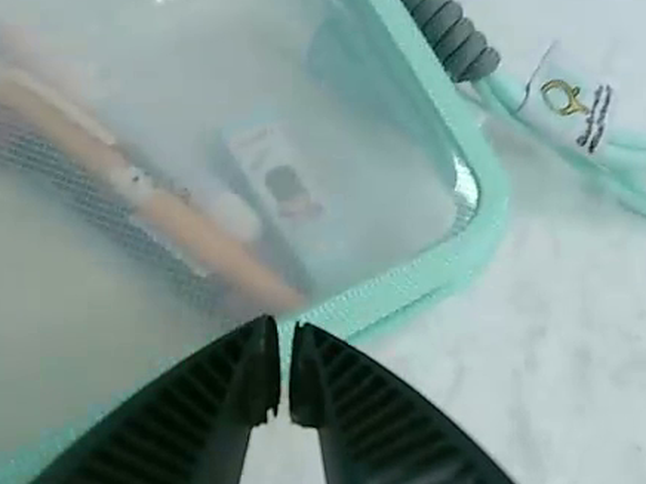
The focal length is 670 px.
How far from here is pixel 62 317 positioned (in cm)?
17.3

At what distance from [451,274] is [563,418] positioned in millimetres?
48

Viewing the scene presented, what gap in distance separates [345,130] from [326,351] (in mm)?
105

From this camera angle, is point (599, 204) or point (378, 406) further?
point (599, 204)

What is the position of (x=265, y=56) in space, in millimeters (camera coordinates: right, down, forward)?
(-19, -61, 221)

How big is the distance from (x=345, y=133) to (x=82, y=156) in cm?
8.0

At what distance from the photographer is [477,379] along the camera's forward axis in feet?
0.598

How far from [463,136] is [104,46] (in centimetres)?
11.7

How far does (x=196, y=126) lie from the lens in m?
0.205

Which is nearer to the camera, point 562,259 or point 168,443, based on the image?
point 168,443

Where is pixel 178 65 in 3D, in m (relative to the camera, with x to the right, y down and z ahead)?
(-0.046, -0.057, 0.214)

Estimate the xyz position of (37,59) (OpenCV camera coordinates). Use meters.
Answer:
(-0.088, -0.057, 0.207)

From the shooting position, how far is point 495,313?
0.631 feet

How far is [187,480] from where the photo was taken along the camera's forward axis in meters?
0.091

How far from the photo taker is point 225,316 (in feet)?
0.591

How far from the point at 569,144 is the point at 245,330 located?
131 millimetres

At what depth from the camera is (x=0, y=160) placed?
0.190m

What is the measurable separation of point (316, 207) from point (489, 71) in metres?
0.066

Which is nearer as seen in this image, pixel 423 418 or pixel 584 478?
pixel 423 418

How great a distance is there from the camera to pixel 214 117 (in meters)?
0.208

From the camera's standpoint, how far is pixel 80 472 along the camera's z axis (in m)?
0.091
